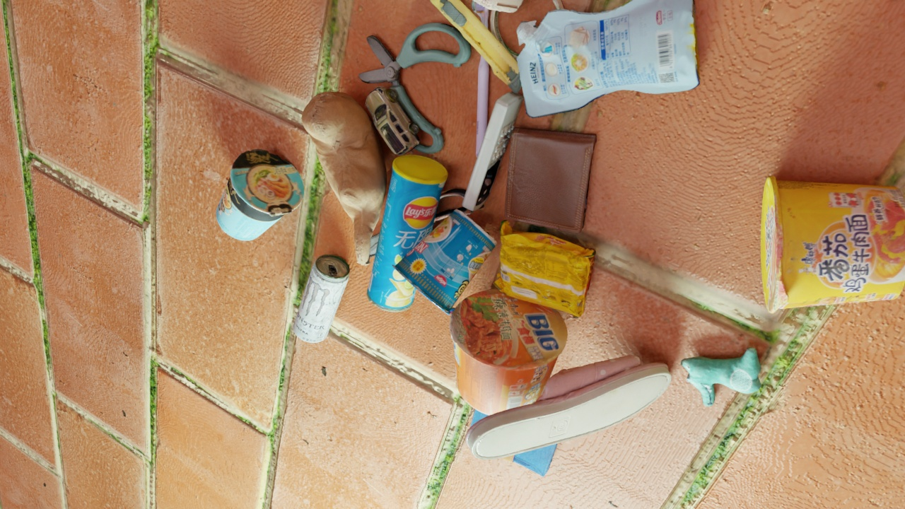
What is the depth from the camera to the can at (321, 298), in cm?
102.4
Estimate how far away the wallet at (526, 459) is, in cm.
96.7
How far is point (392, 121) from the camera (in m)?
0.81
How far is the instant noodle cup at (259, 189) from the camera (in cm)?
97.8
